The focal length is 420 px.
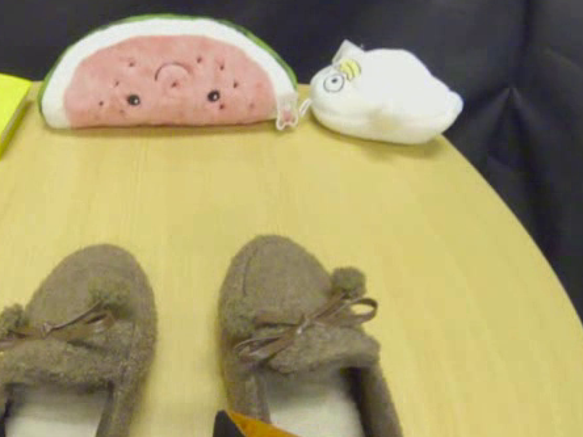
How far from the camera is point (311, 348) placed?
0.636ft

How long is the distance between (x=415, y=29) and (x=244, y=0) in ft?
1.195

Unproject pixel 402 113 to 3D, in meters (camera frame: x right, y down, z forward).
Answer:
(0.143, -0.139, 0.484)

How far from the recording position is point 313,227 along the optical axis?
365 millimetres

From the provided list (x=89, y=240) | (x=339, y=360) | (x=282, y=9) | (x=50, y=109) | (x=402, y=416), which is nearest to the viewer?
(x=339, y=360)

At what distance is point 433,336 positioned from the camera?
0.949ft

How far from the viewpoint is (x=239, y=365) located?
201mm

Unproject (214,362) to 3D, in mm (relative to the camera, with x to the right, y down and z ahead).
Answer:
(-40, 97, 235)

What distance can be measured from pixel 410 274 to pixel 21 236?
0.321m

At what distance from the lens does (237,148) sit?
1.512 ft

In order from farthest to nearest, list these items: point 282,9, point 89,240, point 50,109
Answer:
point 282,9 → point 50,109 → point 89,240

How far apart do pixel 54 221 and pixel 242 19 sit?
0.575 meters

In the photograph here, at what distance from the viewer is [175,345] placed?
0.239 metres

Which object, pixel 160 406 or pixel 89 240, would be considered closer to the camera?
pixel 160 406

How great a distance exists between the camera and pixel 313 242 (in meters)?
0.349

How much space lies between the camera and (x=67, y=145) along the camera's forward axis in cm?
42.1

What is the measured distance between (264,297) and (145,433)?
105mm

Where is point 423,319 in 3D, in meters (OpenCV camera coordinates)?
(0.106, 0.082, 0.301)

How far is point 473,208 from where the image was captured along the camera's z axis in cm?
45.0

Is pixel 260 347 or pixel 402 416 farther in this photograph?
pixel 402 416

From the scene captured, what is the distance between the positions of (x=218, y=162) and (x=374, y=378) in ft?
0.988

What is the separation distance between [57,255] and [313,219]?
0.712 feet

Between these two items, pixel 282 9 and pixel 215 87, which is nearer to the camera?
pixel 215 87
